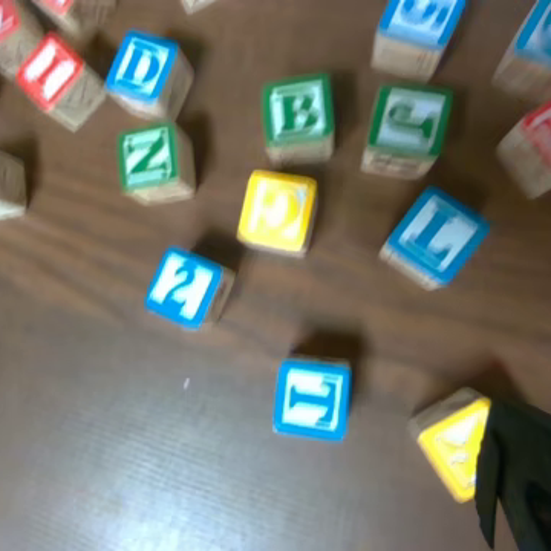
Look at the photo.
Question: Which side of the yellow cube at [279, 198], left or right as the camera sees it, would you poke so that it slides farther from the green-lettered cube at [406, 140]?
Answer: Right

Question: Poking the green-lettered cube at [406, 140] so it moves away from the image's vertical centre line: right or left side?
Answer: Left

